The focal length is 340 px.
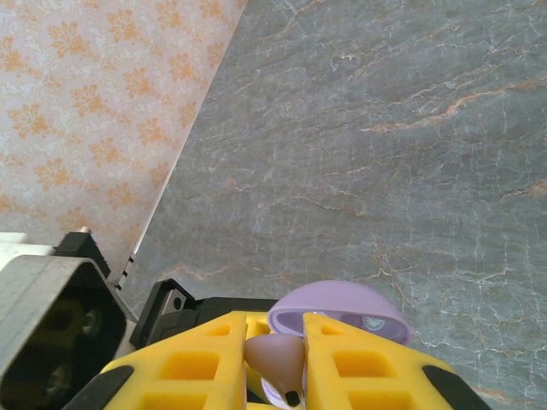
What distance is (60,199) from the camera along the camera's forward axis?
602 millimetres

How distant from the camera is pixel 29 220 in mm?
578

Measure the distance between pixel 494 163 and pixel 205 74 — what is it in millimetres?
594

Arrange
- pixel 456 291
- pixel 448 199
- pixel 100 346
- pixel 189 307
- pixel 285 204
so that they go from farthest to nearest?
pixel 285 204 > pixel 448 199 > pixel 456 291 > pixel 189 307 > pixel 100 346

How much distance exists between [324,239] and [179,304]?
234 mm

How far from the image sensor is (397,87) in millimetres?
386

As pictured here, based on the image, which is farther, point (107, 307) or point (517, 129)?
point (517, 129)

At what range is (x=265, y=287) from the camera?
0.42 m

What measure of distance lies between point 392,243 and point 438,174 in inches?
3.20

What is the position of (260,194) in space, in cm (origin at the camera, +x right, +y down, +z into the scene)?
(-1.8, -1.5, 47.4)

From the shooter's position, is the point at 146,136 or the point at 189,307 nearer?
the point at 189,307

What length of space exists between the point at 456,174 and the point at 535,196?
6.4cm

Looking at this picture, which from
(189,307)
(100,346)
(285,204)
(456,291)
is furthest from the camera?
(285,204)

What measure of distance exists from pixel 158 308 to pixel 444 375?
146 millimetres

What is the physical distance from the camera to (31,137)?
54.5 centimetres

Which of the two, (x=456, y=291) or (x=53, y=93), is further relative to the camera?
(x=53, y=93)

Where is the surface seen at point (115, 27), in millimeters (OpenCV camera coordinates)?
(-274, -309, 579)

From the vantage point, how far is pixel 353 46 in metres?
0.45

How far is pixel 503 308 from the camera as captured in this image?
10.49 inches

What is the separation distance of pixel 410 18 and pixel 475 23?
0.08 m

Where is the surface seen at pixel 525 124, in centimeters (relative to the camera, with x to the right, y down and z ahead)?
(22.4, -7.1, 29.3)

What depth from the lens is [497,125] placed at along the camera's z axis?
30.8cm

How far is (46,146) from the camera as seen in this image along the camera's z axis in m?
0.56
